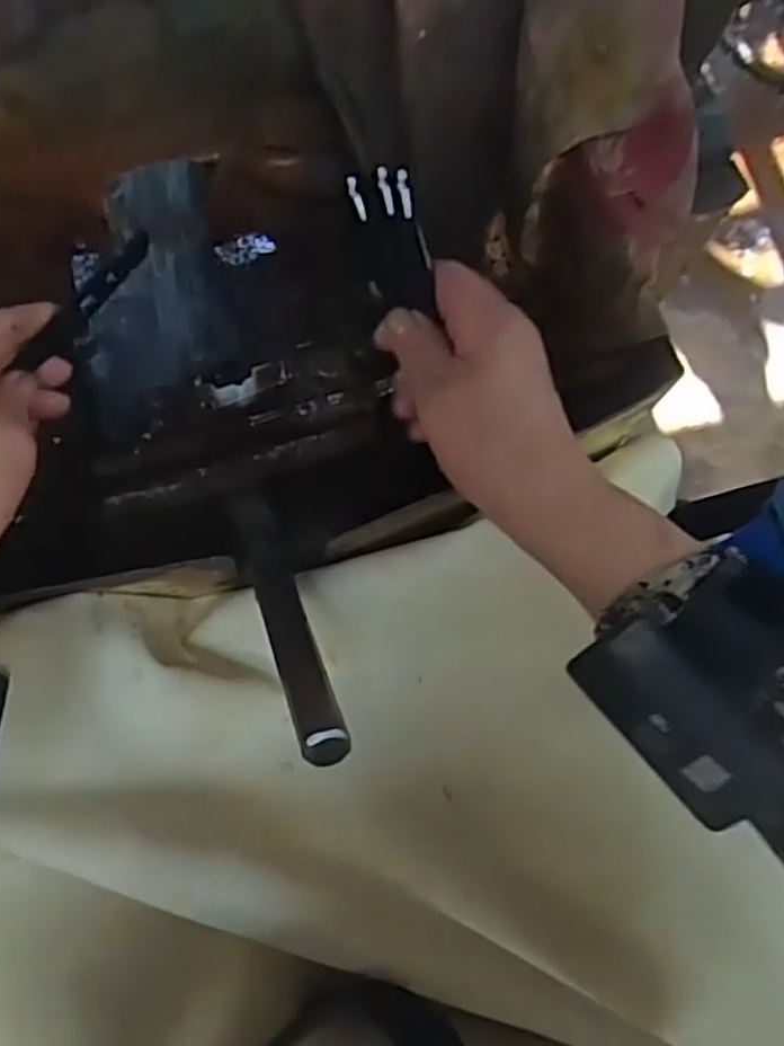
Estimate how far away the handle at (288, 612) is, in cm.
37.5
